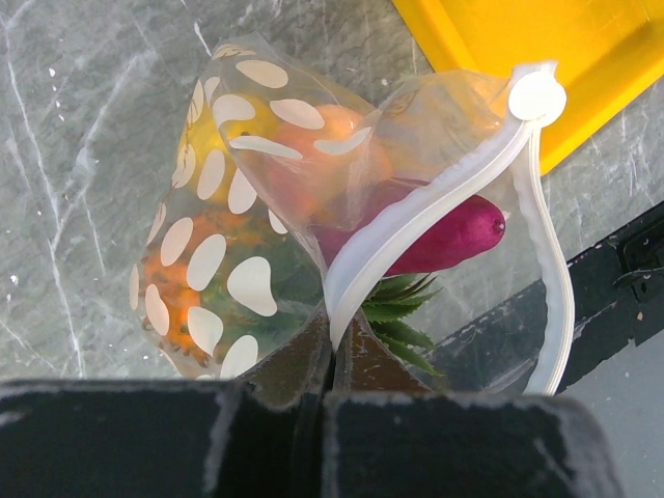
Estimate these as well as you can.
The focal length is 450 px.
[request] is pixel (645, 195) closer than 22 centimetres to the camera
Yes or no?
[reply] No
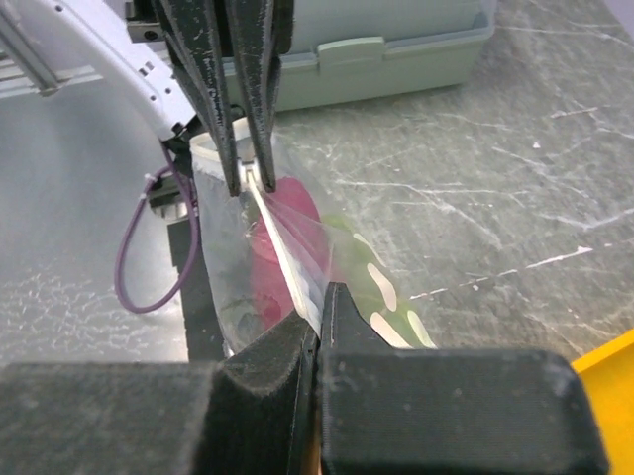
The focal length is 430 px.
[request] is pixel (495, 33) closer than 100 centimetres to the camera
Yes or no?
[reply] Yes
